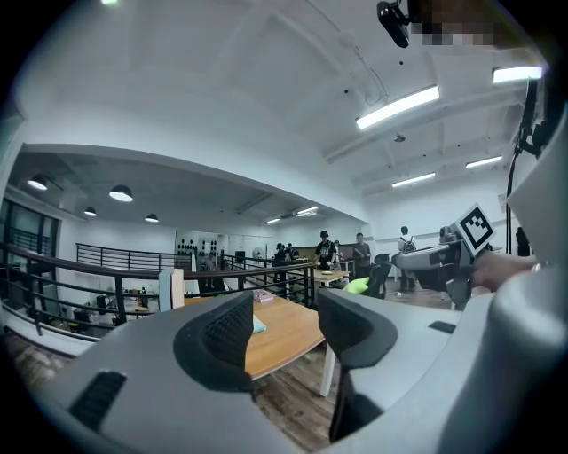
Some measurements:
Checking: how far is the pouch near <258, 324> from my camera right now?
Close to 0.704 meters.
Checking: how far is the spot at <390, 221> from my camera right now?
Close to 4.225 meters.
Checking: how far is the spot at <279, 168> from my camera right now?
Close to 2.051 meters.
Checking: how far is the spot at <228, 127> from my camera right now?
Close to 1.544 meters.
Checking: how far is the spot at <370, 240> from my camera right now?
Close to 4.713 meters.
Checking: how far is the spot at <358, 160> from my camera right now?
Close to 3.172 meters.
